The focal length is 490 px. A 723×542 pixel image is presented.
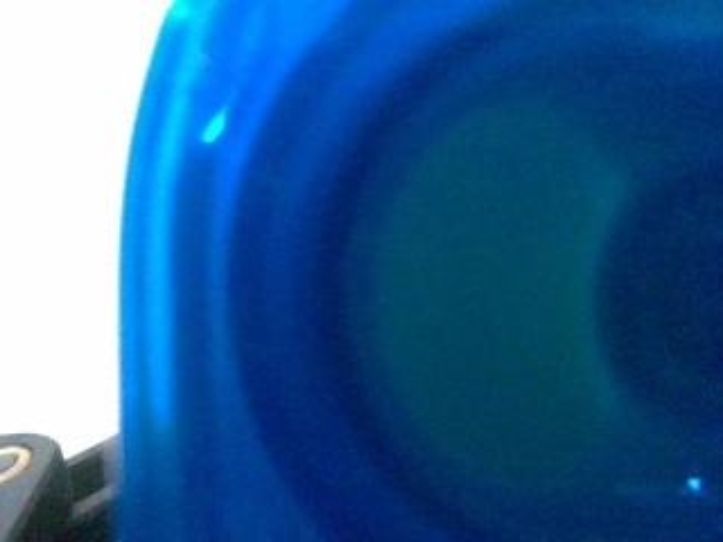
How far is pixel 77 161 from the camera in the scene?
0.190m

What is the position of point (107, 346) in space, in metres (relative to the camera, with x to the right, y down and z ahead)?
(-0.098, 0.029, 0.189)

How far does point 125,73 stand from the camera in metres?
0.188

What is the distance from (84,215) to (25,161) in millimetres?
32

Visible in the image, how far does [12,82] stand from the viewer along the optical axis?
192 millimetres

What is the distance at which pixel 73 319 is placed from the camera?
191 millimetres

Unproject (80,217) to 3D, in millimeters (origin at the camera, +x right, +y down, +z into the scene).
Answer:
(-109, -21, 190)

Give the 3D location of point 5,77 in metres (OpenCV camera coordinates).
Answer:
(-0.139, -0.076, 0.192)

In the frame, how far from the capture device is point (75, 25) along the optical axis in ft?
0.620

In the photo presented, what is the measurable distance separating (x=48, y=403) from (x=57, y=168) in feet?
0.302

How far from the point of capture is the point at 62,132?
19.0 centimetres

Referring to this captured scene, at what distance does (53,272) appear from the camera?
19.1 cm

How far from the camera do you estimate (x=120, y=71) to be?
0.188m

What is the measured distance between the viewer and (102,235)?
19.0cm
